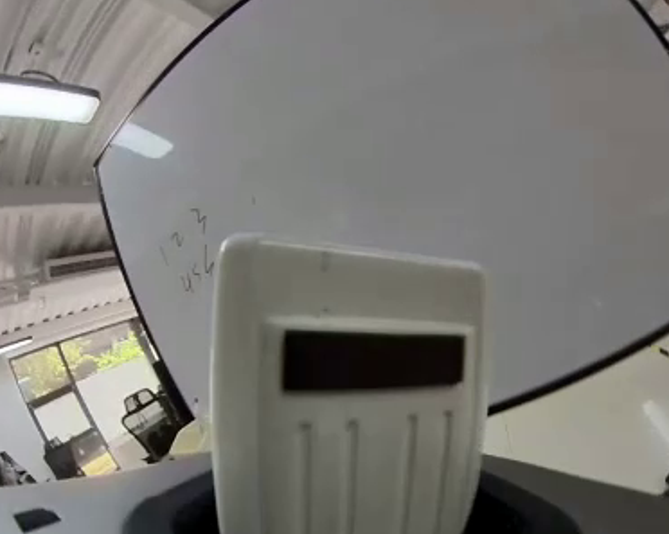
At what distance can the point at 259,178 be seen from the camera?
0.43m

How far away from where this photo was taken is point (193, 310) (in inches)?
19.55

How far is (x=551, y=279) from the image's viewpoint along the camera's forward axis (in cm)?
29.6

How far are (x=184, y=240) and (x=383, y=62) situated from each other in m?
0.46

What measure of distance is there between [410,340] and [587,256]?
0.38 meters

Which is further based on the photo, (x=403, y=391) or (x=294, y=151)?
(x=294, y=151)

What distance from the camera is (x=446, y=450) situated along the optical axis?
5.7 centimetres

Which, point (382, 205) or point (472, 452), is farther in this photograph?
point (382, 205)

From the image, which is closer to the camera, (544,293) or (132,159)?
(544,293)

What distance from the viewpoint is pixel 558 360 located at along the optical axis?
0.29m

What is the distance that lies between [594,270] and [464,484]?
0.38 meters

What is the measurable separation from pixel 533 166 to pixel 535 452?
36.3 cm

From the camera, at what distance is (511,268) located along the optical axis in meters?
0.31

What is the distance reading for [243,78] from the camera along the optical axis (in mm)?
437

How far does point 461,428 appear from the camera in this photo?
5.9 centimetres

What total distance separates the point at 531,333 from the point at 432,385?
35.1cm

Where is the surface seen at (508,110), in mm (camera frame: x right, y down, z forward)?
(226, -217, 304)

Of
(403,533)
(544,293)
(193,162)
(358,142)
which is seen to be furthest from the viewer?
(193,162)

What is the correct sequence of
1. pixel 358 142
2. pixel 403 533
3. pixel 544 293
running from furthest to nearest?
pixel 358 142, pixel 544 293, pixel 403 533

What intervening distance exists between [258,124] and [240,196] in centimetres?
12.4

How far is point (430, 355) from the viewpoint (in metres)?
0.06

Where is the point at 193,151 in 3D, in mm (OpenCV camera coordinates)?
(-268, -223, 479)

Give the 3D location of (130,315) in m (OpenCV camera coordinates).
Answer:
(-2.802, 0.589, 3.219)
